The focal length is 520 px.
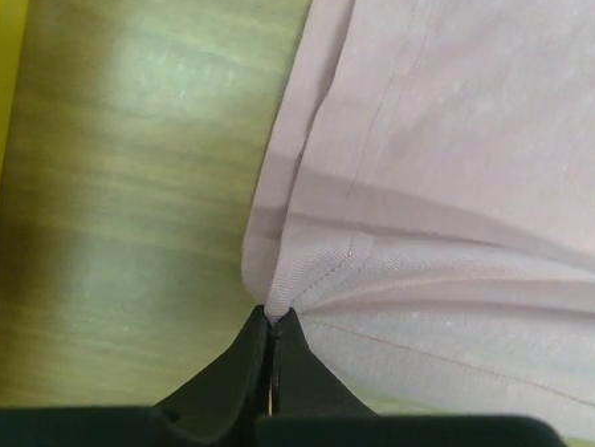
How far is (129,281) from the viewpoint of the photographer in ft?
0.606

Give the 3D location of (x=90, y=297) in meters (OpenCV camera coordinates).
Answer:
(-0.074, 0.027, 0.184)

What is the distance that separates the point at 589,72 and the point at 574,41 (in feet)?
0.040

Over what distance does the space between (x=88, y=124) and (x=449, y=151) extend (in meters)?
0.124

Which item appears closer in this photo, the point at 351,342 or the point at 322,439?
the point at 322,439

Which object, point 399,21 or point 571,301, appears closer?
point 399,21

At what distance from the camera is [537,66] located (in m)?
0.183

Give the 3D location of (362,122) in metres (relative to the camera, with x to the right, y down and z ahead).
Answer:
(0.022, -0.034, 0.181)

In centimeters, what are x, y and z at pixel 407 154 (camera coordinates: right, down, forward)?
(3.9, -2.4, 18.4)

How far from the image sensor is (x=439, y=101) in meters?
0.182

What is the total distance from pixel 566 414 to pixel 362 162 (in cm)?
13.7

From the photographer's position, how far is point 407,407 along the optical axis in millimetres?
206

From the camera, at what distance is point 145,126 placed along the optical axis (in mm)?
176

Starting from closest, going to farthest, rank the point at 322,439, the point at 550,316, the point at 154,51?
the point at 322,439
the point at 154,51
the point at 550,316

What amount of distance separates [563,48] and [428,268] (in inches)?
3.53

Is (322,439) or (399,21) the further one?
(399,21)

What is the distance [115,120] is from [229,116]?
3.8 centimetres

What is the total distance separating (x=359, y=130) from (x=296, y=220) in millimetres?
38

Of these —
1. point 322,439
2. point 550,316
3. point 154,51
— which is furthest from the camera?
point 550,316

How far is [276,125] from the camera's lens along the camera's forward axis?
0.180 meters

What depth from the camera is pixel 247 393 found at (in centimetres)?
8.5

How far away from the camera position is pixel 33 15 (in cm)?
16.7

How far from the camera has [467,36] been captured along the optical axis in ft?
0.587
